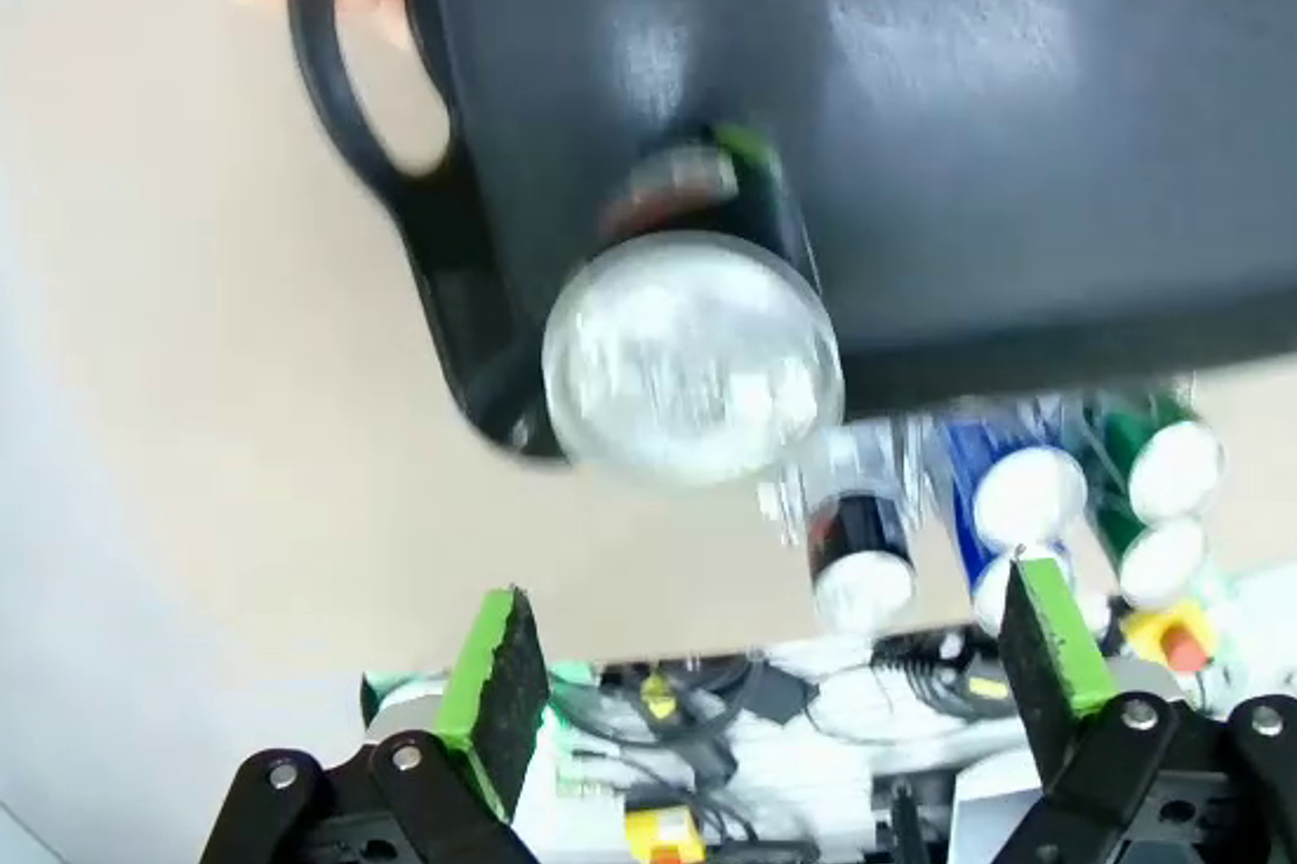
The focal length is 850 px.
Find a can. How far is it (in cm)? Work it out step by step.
Position in the image: (855, 537)
Endpoints: (852, 495), (870, 632)
Span in the image = sqrt((870 - 852)**2 + (632 - 495)**2) = 138 px
Actual span ~ 7.0 cm
Distance from the camera = focal length * actual span / span in the image = 850 * 7.0 / 138 = 43.1 cm
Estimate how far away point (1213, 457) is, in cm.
34.2
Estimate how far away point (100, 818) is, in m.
2.335
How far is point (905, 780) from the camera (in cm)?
85.8
